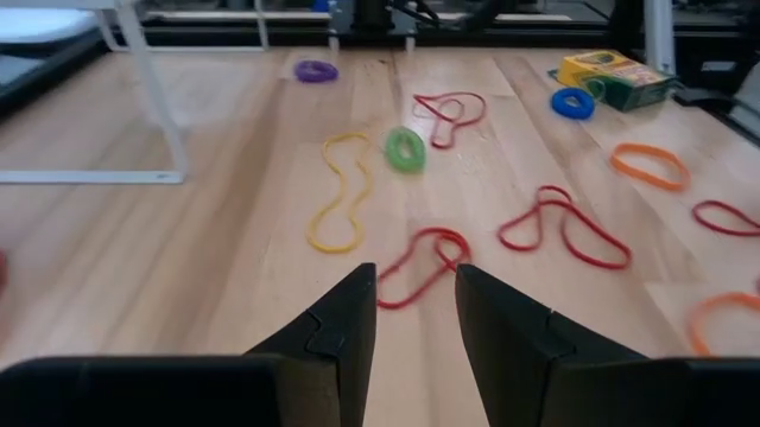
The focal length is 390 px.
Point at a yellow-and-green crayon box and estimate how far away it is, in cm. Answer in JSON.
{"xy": [626, 84], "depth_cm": 39.6}
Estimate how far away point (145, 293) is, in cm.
22.2
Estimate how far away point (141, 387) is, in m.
0.035
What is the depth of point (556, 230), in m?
0.266
